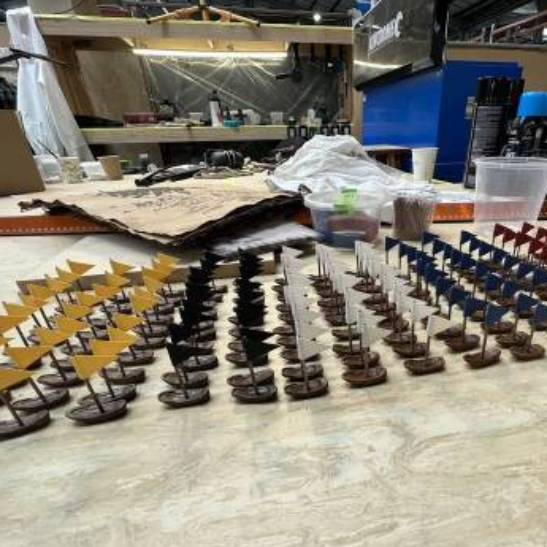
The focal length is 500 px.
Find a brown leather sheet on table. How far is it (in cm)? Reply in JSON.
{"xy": [179, 208], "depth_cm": 97.5}
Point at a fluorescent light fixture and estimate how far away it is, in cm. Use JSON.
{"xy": [213, 54], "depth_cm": 315.6}
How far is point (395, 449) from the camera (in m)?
0.495
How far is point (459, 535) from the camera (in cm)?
43.0
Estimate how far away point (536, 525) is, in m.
0.434
